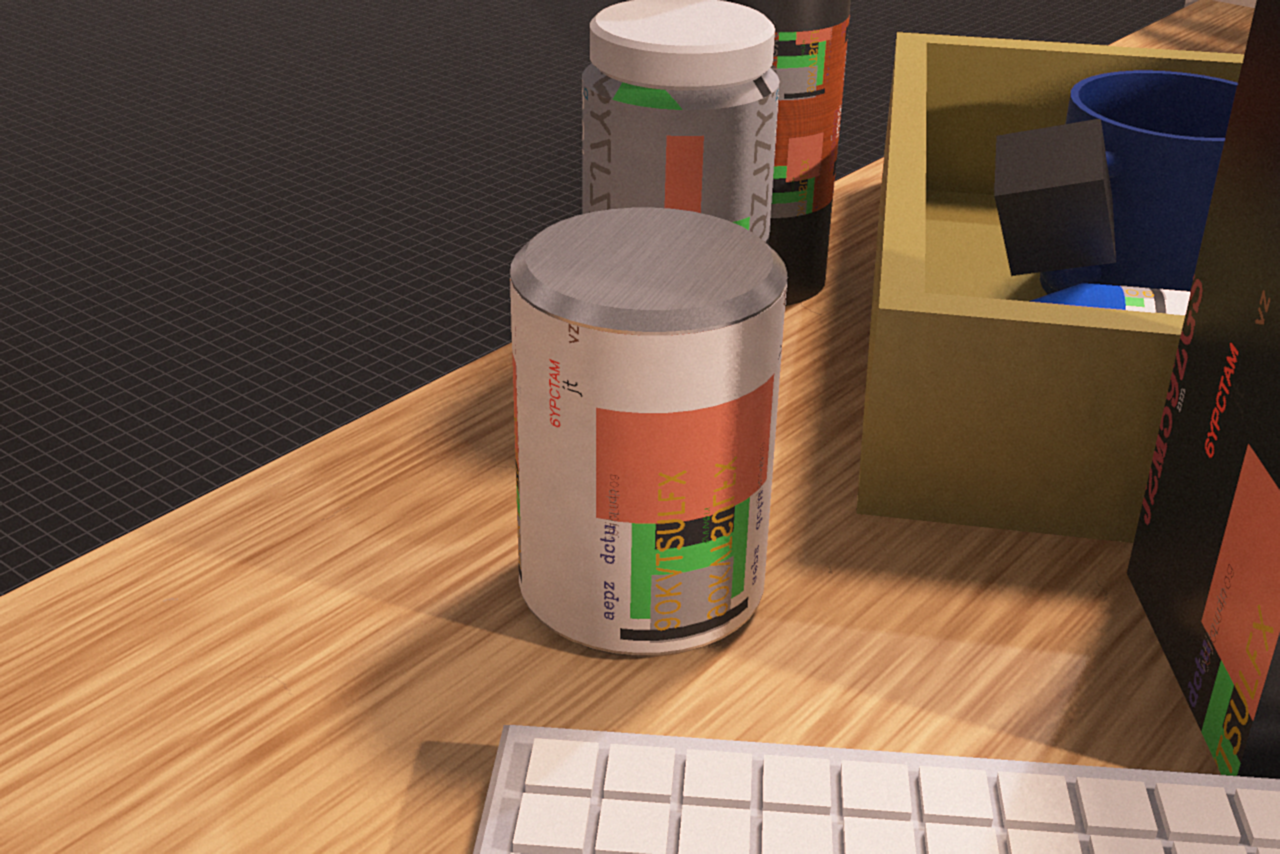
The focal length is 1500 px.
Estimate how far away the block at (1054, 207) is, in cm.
54.3
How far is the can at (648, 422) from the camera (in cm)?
42.2
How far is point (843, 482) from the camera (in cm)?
50.9
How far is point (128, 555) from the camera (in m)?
0.465
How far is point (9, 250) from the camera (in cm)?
210.2
